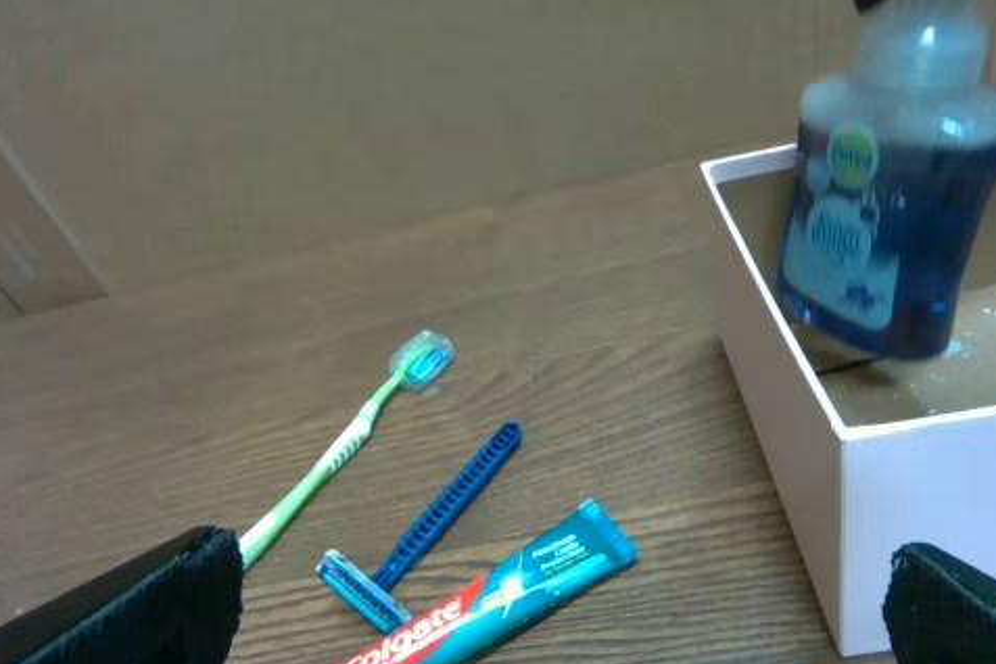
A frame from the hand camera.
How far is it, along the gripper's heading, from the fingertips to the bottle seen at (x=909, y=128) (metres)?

0.159 m

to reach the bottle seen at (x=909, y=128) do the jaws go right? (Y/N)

Y

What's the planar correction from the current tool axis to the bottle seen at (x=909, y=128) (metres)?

0.115 m to the right; 0.033 m up

